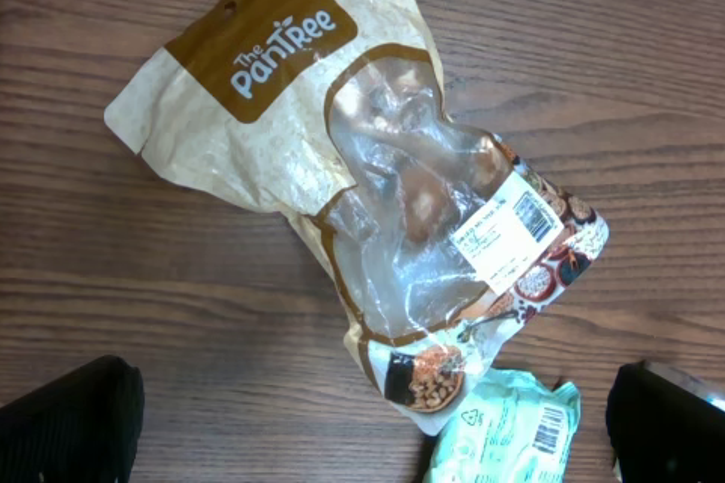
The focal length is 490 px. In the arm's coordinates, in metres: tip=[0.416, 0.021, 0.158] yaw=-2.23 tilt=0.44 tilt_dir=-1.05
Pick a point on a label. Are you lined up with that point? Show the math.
Label: at (505, 236)
Where the gripper would land: (313, 261)
Offset right in the picture ≈ 0.088 m
Offset up in the picture ≈ 0.017 m
Picture right, in the arm's axes = (cos(yaw), sin(yaw)) = (cos(-2.23), sin(-2.23)) = (-0.612, -0.790)
Picture up, in the arm's axes = (-sin(yaw), cos(yaw)) = (0.790, -0.612)
Move = offset right · picture right + offset up · picture up = 0.088 · (-0.612, -0.790) + 0.017 · (0.790, -0.612) = (-0.040, -0.080) m
Target = tip + move = (0.416, 0.021) + (-0.040, -0.080) = (0.376, -0.059) m
Length of the move = √((-0.040)² + (-0.080)²) = 0.089 m
Lined up (within 0.02 m)? 0.089 ≥ 0.02, so no
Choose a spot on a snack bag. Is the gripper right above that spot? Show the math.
Snack bag: at (276, 112)
Where the gripper would land: (313, 261)
Offset right in the picture ≈ -0.018 m
Offset up in the picture ≈ 0.068 m
Picture right, in the arm's axes = (cos(yaw), sin(yaw)) = (cos(-2.23), sin(-2.23)) = (-0.612, -0.790)
Picture up, in the arm's axes = (-sin(yaw), cos(yaw)) = (0.790, -0.612)
Move = offset right · picture right + offset up · picture up = -0.018 · (-0.612, -0.790) + 0.068 · (0.790, -0.612) = (0.065, -0.027) m
Target = tip + move = (0.416, 0.021) + (0.065, -0.027) = (0.481, -0.006) m
Length of the move = √(0.065² + (-0.027)²) = 0.070 m
Lined up (within 0.02 m)? 0.070 ≥ 0.02, so no
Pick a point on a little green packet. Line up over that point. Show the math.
Little green packet: at (511, 427)
Where the gripper would land: (313, 261)
Offset right in the picture ≈ 0.103 m
Offset up in the picture ≈ -0.087 m
Picture right, in the arm's axes = (cos(yaw), sin(yaw)) = (cos(-2.23), sin(-2.23)) = (-0.612, -0.790)
Picture up, in the arm's axes = (-sin(yaw), cos(yaw)) = (0.790, -0.612)
Move = offset right · picture right + offset up · picture up = 0.103 · (-0.612, -0.790) + (-0.087) · (0.790, -0.612) = (-0.132, -0.028) m
Target = tip + move = (0.416, 0.021) + (-0.132, -0.028) = (0.284, -0.007) m
Length of the move = √((-0.132)² + (-0.028)²) = 0.135 m
Already lined up (within 0.02 m)? 0.135 ≥ 0.02, so no
